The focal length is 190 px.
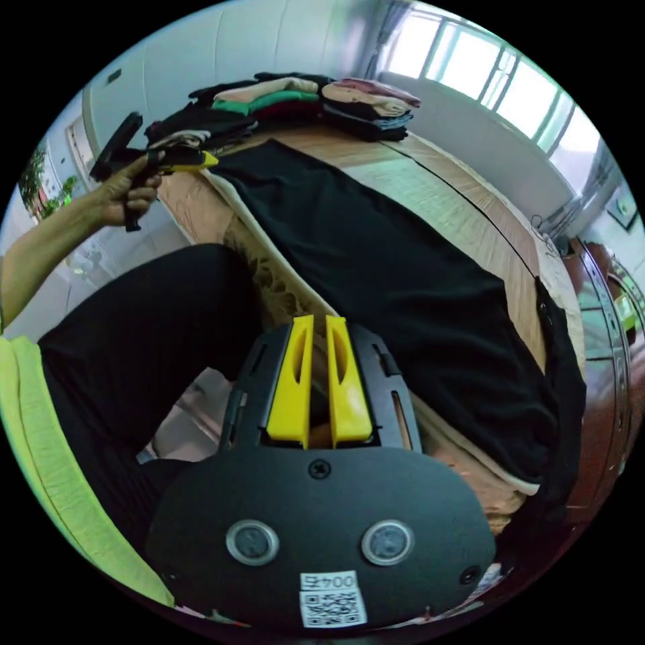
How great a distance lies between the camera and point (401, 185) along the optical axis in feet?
1.62

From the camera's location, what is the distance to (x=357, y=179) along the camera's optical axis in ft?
1.47

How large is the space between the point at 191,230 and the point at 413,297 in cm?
60.9

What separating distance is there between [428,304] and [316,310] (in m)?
0.20

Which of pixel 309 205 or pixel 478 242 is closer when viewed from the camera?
pixel 309 205

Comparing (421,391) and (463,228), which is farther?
(463,228)

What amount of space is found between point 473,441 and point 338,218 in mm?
466

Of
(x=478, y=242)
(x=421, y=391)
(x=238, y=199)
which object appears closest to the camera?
(x=421, y=391)

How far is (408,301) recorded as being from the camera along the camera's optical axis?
0.965ft

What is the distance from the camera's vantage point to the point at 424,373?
0.795 ft

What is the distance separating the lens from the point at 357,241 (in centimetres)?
32.5

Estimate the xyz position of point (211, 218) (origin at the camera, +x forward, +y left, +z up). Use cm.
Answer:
(36.3, 27.8, 27.0)

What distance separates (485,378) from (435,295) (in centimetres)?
18.6

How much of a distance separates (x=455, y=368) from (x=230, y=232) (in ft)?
1.66

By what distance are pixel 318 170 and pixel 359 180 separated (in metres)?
0.13

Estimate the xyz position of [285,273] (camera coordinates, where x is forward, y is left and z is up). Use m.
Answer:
(0.307, 0.069, 0.094)

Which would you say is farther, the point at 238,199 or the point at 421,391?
the point at 238,199

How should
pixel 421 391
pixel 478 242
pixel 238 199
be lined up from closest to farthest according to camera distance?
pixel 421 391
pixel 238 199
pixel 478 242

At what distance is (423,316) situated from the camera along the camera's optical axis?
28.8cm

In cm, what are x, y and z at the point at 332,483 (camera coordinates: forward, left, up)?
(4.2, -0.2, -4.3)

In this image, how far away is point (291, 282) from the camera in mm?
306

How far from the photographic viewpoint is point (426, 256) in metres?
0.34

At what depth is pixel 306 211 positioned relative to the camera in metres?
0.34
